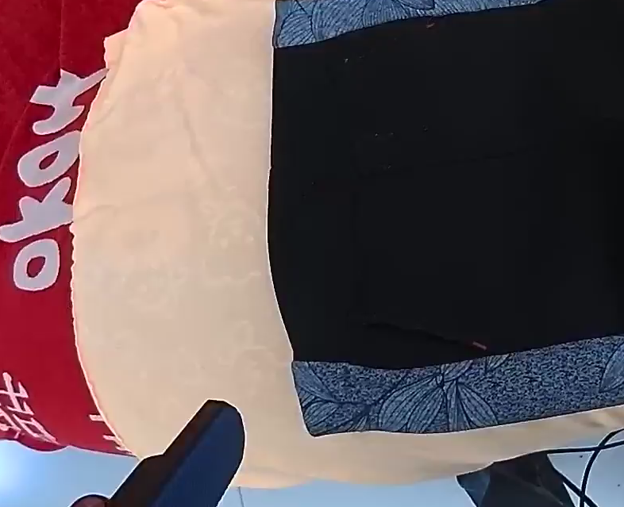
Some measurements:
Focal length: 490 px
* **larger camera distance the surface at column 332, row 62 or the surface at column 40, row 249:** the surface at column 40, row 249
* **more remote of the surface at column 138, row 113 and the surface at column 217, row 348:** the surface at column 138, row 113
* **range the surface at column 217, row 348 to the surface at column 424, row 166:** 8.5 inches
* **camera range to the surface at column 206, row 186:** 15.9 inches
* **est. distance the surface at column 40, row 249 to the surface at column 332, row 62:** 16.0 inches
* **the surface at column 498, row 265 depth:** 11.3 inches
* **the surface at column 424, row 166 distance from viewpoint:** 12.4 inches
